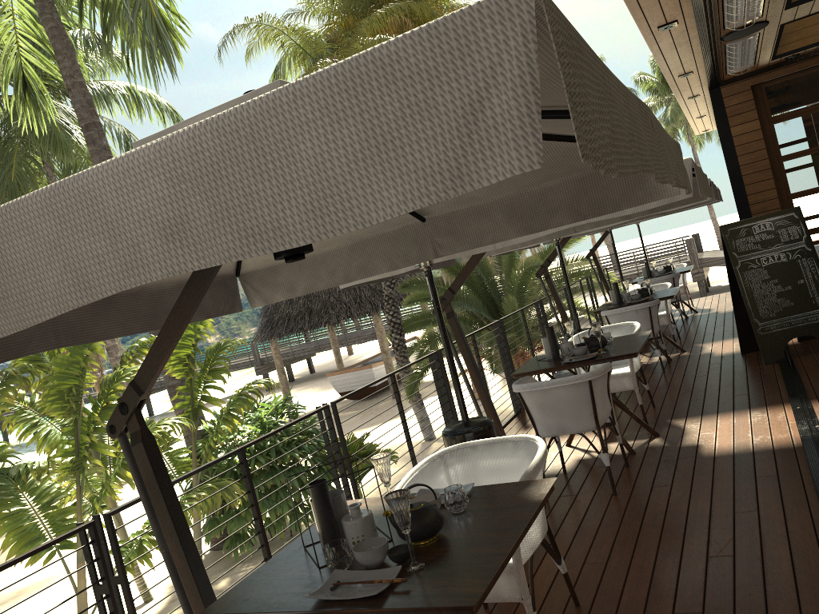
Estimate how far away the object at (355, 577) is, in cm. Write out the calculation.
Edges: (307, 596), (401, 567)
Physical span ~ 28.6 cm
Span in the image = sqrt((401 - 307)**2 + (596 - 567)**2) = 98 px
Focal length ~ 710 px
Depth = focal length * physical span / span in the image = 710 * 28.6 / 98 = 207.2 cm
